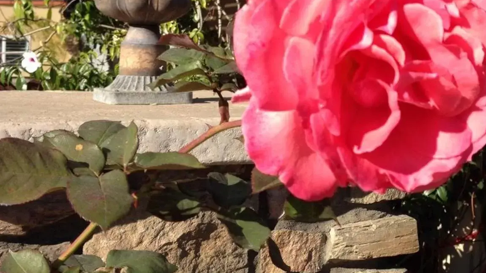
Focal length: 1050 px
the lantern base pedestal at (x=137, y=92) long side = 15 centimeters
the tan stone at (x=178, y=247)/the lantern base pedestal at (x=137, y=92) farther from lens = The lantern base pedestal
